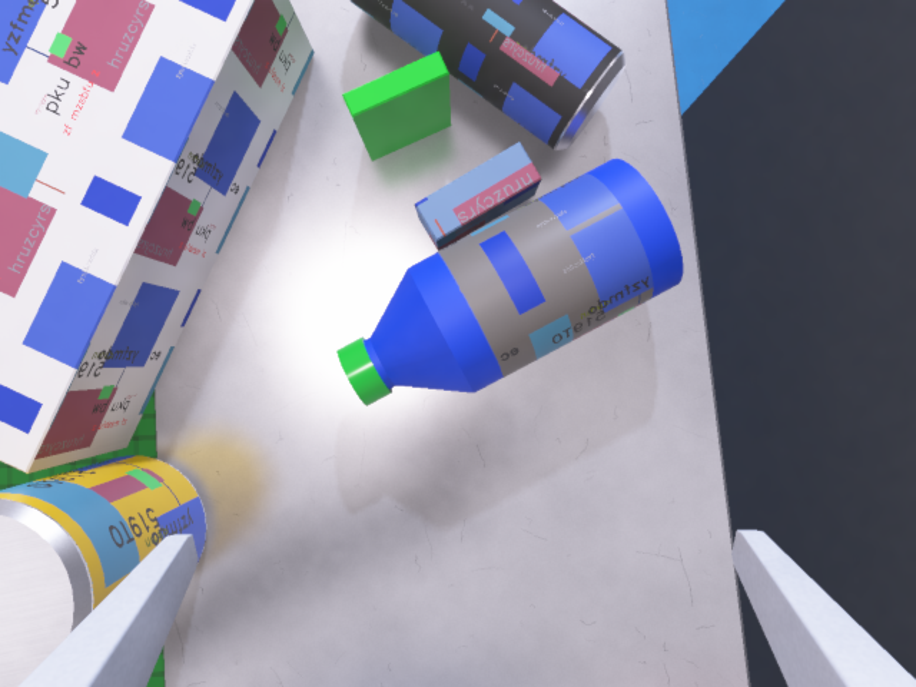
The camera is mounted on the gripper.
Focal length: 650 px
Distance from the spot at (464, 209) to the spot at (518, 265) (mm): 50
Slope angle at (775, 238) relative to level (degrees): 90
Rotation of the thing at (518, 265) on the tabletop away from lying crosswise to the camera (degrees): 28
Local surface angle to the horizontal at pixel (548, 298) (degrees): 19
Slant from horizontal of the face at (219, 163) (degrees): 90
